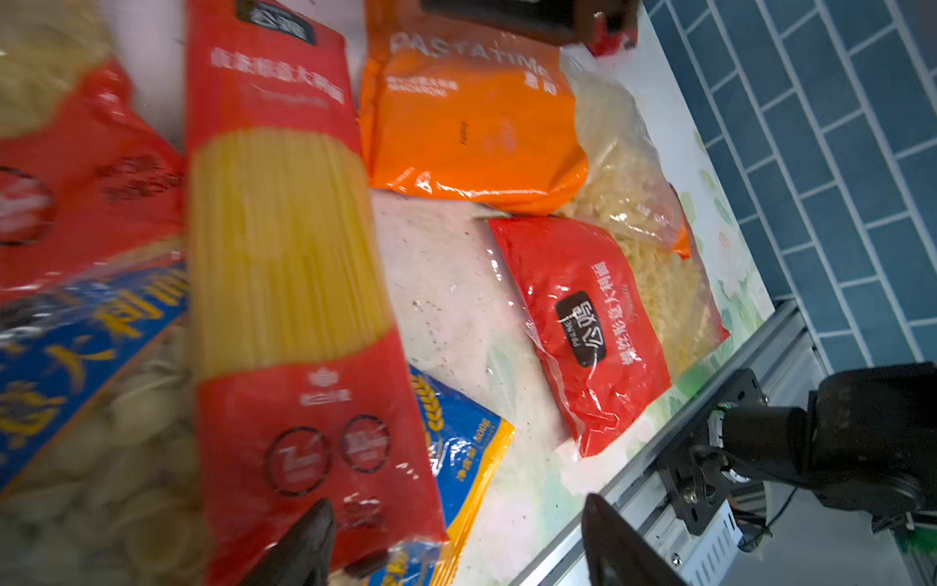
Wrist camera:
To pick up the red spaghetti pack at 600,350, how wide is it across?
Approximately 9.1 cm.
